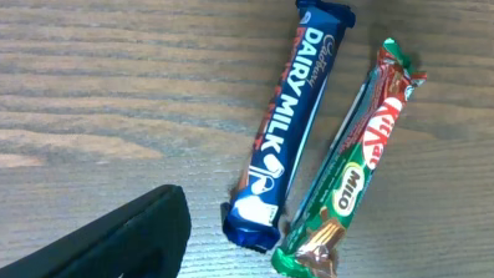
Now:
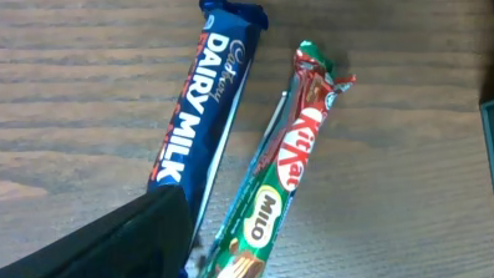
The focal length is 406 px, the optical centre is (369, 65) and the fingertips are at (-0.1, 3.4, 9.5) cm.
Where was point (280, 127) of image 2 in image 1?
[361, 114]
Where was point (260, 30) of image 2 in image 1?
[345, 28]
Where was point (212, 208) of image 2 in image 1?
[297, 181]
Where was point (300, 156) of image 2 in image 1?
[381, 139]
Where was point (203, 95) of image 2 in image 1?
[301, 80]
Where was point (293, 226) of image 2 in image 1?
[366, 203]
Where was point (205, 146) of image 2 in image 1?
[300, 125]
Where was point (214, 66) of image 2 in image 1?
[310, 56]
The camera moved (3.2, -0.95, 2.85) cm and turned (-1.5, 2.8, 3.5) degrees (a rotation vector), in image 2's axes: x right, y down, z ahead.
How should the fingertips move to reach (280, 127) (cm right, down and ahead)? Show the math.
In image 1: (361, 114)
Lens distortion: small
Corrected for the turn = (361, 114) rotated by (1.5, -2.8, -3.5) degrees = (344, 104)
Shift in x = 344 - 280 = 64 px
Pixels from centre = 344 - 369 = -25 px
Depth = (focal length · move right - pixels from centre · move ahead) / shift = (406 · 3.2 - (-25) · 2.85) / 64 = (1299.2 - (-71.25)) / 64 = 1370.45 / 64 = 21.4 cm
Right of the camera = (x - centre x) · depth / focal length = (280 - 369) · 21.4 / 406 = -4.7 cm
Down from the camera = (y - centre y) · depth / focal length = (127 - 65) · 21.4 / 406 = 3.3 cm
Offset = (right, down, depth) - fingertips = (-4.7, 3.3, 21.4) - (-0.1, 3.4, 9.5) = (-4.6, -0.1, 11.9) cm
Is that point where the fingertips would close? no
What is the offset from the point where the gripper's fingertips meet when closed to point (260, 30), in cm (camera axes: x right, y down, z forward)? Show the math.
In image 1: (345, 28)
Lens distortion: small
Corrected for the turn = (345, 28) rotated by (1.5, -2.8, -3.5) degrees = (322, 19)
Shift in x = 322 - 260 = 62 px
Pixels from centre = 322 - 369 = -47 px
Depth = (focal length · move right - pixels from centre · move ahead) / shift = (406 · 3.2 - (-47) · 2.85) / 62 = (1299.2 - (-133.95)) / 62 = 1433.15 / 62 = 23.1 cm
Right of the camera = (x - centre x) · depth / focal length = (260 - 369) · 23.1 / 406 = -6.2 cm
Down from the camera = (y - centre y) · depth / focal length = (30 - 65) · 23.1 / 406 = -2.0 cm
Offset = (right, down, depth) - fingertips = (-6.2, -2.0, 23.1) - (-0.1, 3.4, 9.5) = (-6.1, -5.4, 13.6) cm
Is that point where the fingertips would close? no
